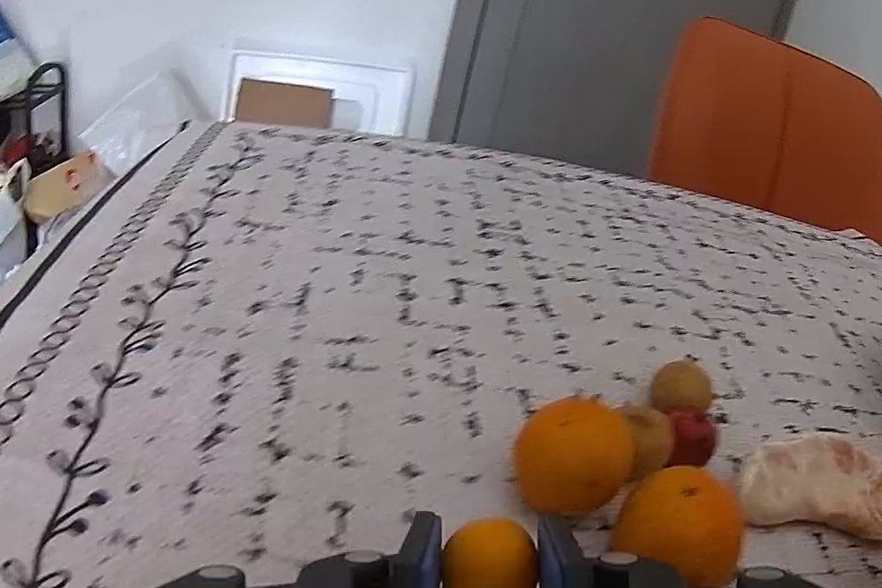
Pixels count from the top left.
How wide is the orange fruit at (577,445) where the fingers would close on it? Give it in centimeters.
Edge to edge, the orange fruit at (577,445) spans 3.8 cm.

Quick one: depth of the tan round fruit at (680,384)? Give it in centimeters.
From the viewpoint of this photo, the tan round fruit at (680,384) is 26.0 cm away.

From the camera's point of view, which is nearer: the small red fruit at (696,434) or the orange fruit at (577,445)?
Measured from the camera, the closer of the small red fruit at (696,434) and the orange fruit at (577,445) is the orange fruit.

